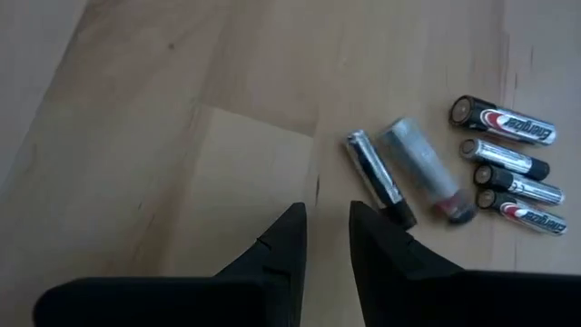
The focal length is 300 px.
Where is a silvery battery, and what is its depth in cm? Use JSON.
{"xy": [410, 150], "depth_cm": 11.5}
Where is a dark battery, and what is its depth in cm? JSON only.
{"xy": [493, 177], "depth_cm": 12.5}
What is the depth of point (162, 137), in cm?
9.8
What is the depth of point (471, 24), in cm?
14.8
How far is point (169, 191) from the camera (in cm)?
9.6
